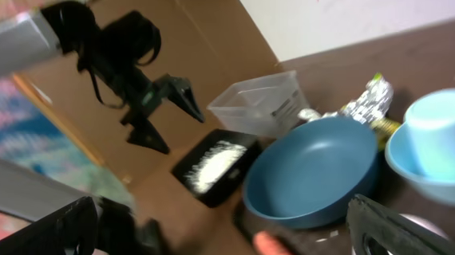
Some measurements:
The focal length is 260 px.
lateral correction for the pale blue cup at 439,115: 200 millimetres right
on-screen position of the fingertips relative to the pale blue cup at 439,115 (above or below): below
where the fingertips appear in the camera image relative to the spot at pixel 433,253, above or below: above
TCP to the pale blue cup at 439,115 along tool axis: 143 millimetres
